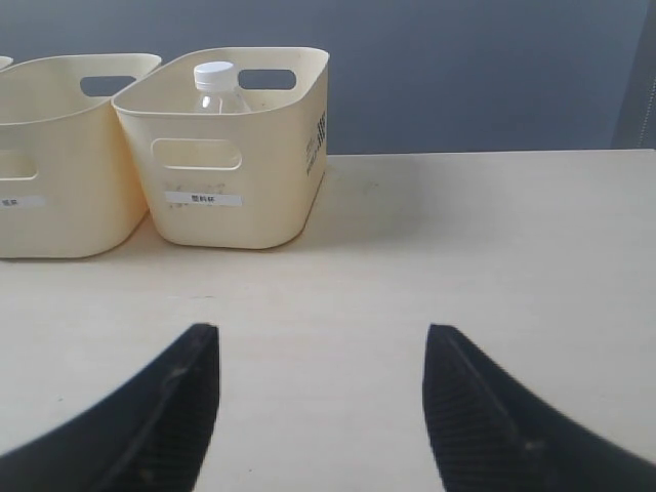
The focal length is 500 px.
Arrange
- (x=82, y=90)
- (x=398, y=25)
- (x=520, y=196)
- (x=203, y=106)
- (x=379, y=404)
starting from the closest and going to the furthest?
(x=379, y=404), (x=203, y=106), (x=520, y=196), (x=82, y=90), (x=398, y=25)

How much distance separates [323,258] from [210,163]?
0.135 m

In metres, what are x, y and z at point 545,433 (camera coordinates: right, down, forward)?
(0.032, 0.030, 0.075)

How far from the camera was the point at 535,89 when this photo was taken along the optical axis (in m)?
0.917

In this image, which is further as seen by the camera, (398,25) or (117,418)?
(398,25)

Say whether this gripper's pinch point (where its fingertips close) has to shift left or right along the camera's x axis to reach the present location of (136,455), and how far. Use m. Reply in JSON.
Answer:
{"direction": "left", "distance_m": 0.025}

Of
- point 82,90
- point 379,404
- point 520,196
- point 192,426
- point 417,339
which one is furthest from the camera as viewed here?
point 82,90

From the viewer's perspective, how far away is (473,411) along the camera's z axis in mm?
88

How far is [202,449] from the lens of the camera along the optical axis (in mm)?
106

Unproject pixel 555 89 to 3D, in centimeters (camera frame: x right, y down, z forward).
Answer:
(41.0, -24.2, 91.4)

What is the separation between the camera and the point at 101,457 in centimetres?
6.6

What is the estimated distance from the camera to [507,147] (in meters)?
0.980

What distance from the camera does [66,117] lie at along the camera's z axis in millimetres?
418

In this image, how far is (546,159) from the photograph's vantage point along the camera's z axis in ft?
2.087

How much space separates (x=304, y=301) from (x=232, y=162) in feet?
0.451

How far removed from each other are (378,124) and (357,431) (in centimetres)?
74.8

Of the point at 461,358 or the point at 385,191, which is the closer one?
the point at 461,358

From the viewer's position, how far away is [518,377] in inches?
13.52

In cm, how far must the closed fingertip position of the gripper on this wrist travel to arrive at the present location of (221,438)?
22.7

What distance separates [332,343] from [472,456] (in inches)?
11.60

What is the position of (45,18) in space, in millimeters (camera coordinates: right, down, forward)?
(-520, -381, 944)

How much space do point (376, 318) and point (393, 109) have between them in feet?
2.105

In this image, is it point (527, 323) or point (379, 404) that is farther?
point (527, 323)

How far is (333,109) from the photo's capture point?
3.203ft

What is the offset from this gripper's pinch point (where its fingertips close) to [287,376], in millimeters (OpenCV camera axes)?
(-27, 74, 233)

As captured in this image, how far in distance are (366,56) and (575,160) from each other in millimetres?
435

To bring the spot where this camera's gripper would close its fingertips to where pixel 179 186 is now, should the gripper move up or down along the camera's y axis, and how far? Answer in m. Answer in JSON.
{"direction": "up", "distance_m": 0.067}
